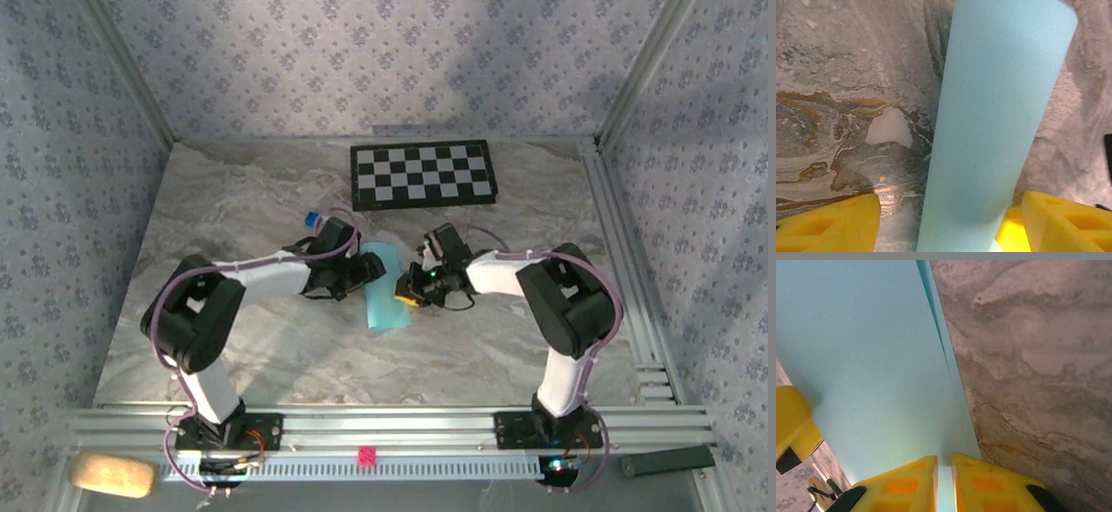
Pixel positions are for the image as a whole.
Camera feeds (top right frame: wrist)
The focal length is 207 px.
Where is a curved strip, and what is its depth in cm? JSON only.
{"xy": [996, 115], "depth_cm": 7.5}
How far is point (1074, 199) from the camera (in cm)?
22.2
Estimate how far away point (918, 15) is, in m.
0.087
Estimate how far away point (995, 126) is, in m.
0.077
